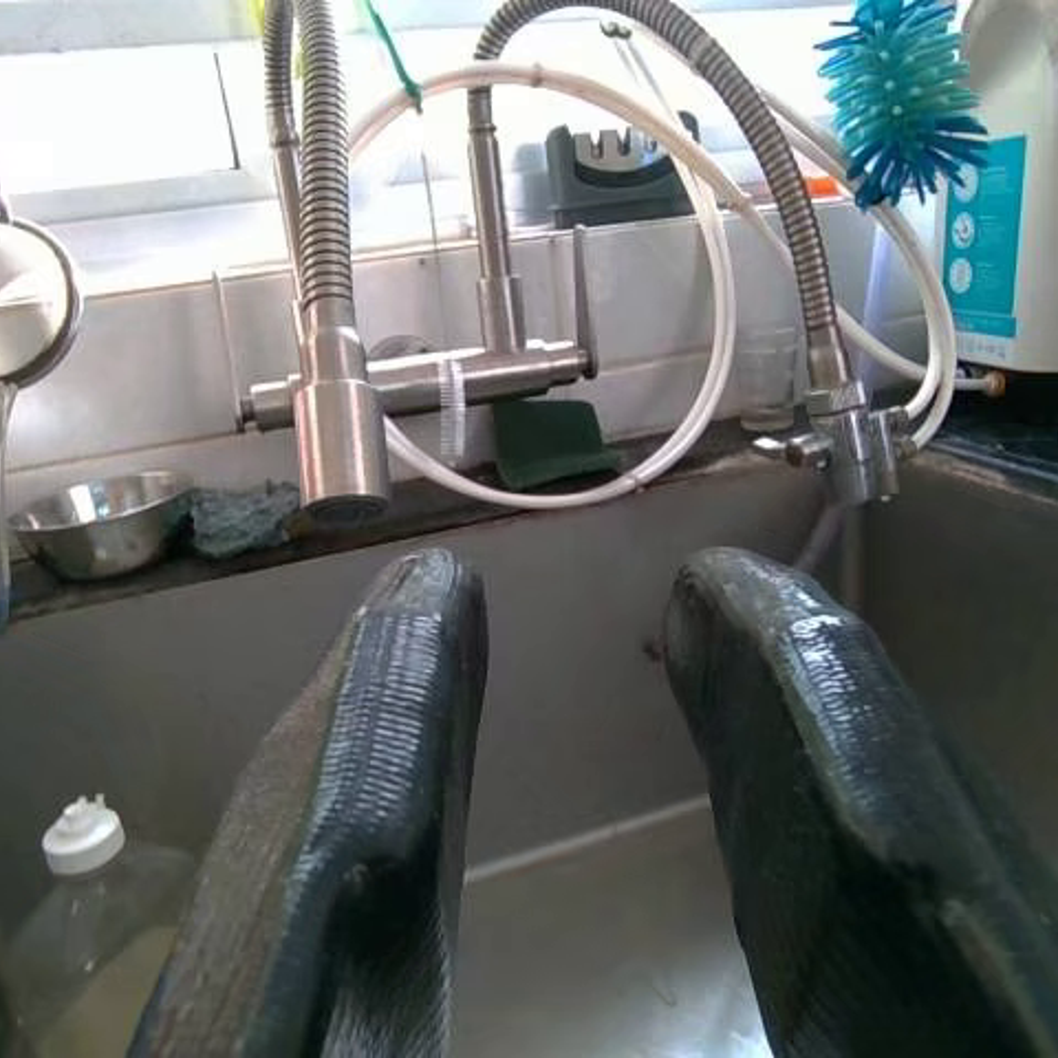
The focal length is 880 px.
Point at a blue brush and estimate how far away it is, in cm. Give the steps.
Pixel: (900, 93)
Endpoints: (836, 113), (966, 80)
Size in the image = sqrt((966 - 836)^2 + (113 - 80)^2) = 134 px
True size ≈ 5.5 cm
Distance from the camera = focal length * true size / size in the image = 880 * 5.5 / 134 = 36.1 cm
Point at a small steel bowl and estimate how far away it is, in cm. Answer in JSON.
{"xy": [98, 530], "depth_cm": 40.7}
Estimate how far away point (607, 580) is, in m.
0.495
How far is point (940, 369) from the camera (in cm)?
42.0
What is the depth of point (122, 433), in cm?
46.2
